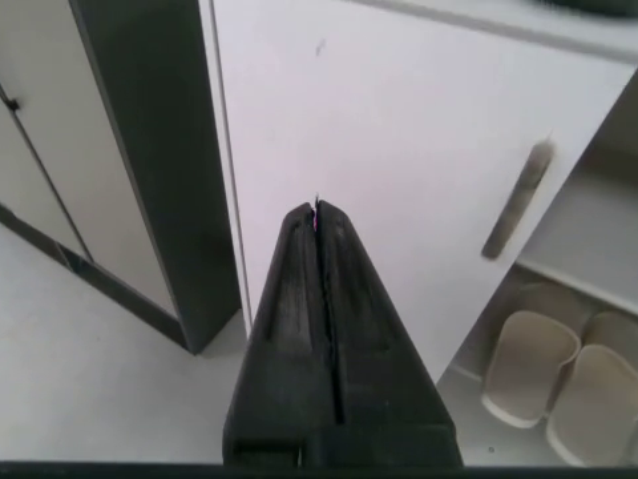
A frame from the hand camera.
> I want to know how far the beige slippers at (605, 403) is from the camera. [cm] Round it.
55
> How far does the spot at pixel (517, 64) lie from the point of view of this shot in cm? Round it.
25
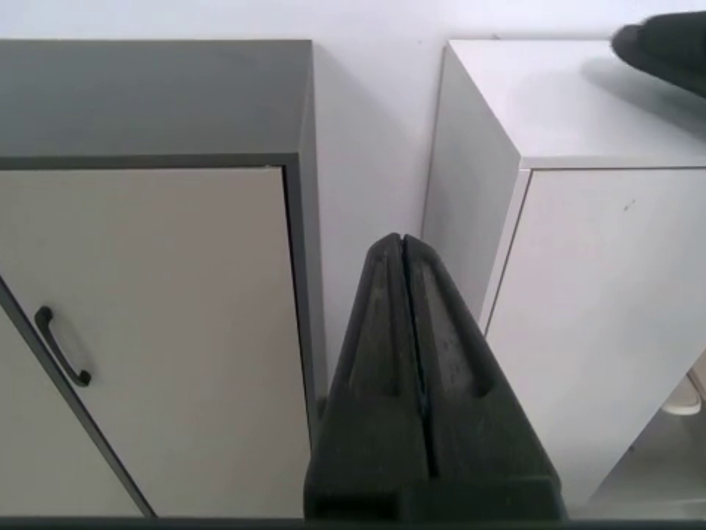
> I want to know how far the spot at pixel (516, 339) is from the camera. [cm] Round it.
52
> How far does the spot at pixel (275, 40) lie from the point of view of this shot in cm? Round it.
60
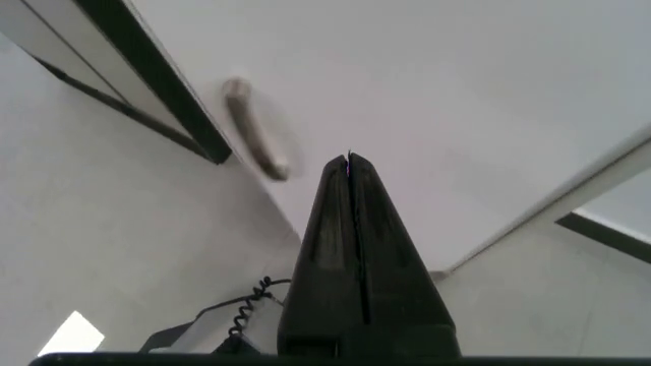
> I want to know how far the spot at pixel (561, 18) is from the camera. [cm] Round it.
19
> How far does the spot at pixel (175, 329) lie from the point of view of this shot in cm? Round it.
89
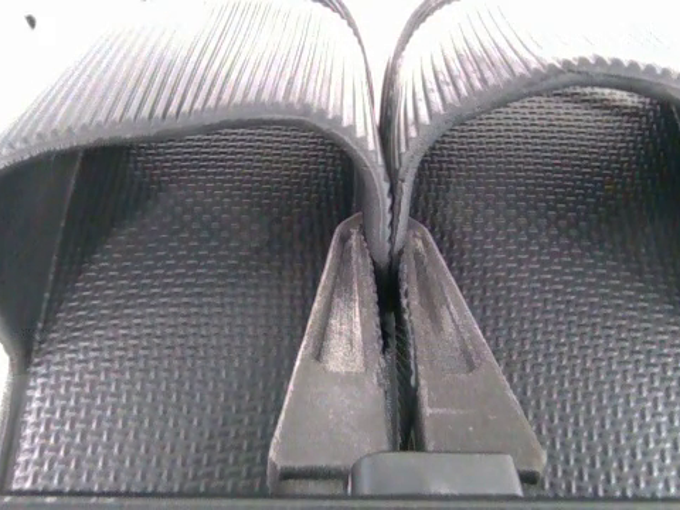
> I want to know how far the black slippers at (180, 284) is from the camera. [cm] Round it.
14
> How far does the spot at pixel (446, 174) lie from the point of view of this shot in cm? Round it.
15
